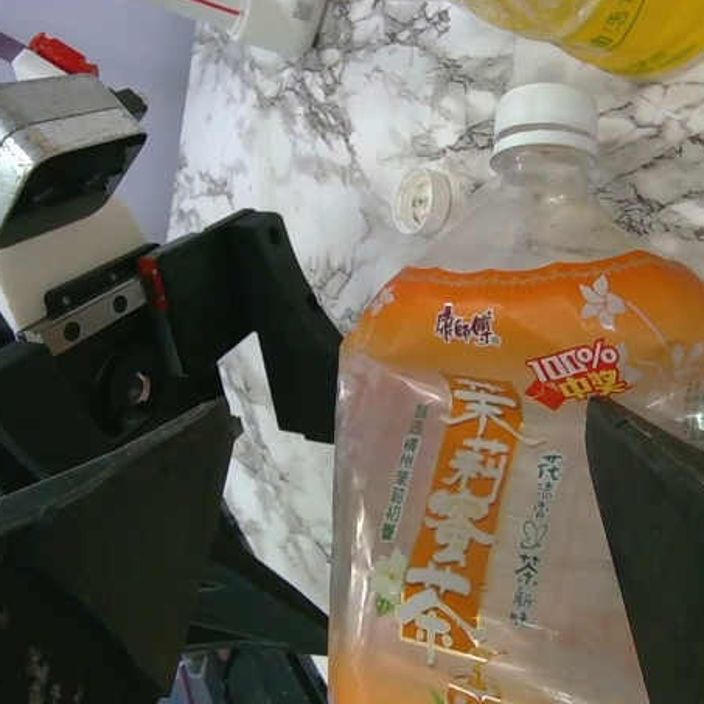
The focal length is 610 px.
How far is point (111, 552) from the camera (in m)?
0.094
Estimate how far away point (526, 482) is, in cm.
15.2
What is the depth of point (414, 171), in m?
0.288
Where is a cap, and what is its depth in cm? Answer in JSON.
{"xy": [541, 112], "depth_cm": 16.5}
